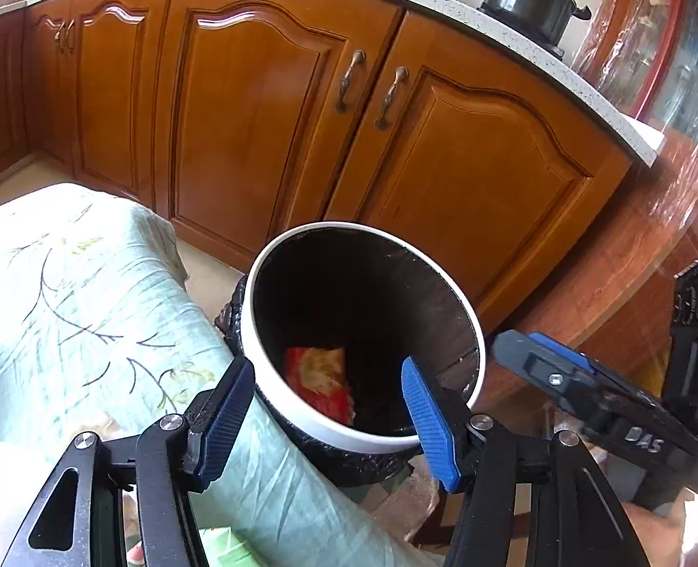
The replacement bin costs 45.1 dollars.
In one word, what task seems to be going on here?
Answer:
Cleaning
I'd like to know the distance between the cloth-covered bench at pixel (63, 281) and the crumpled red wrapper at pixel (318, 377). I need it in cm. Answer in a sentence.
Answer:
The distance separating the cloth-covered bench at pixel (63, 281) and the crumpled red wrapper at pixel (318, 377) is roughly 24.1 cm.
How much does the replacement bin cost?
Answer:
45.1 dollars
how far away is pixel (193, 333) from the camera in this shot
I need it in cm. Tell me briefly.
Answer:
The camera sees pixel (193, 333) at a depth of 19.8 cm.
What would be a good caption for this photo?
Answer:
A gripper with blue finger pads reaches over a black-lined bin holding a red wrapper.
Depth estimate for pixel (87, 150), please. I need it in cm. Tell me briefly.
Answer:
The camera depth at pixel (87, 150) is 65.9 cm.
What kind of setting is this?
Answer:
It looks like a kitchen with wooden cabinets and a pale countertop.
Which is more close to camera, the white-rimmed bin at pixel (464, 302) or the cloth-covered bench at pixel (63, 281)? Answer in a sentence.
Answer:
Of the white-rimmed bin at pixel (464, 302) and the cloth-covered bench at pixel (63, 281), nearest the camera position is the cloth-covered bench.
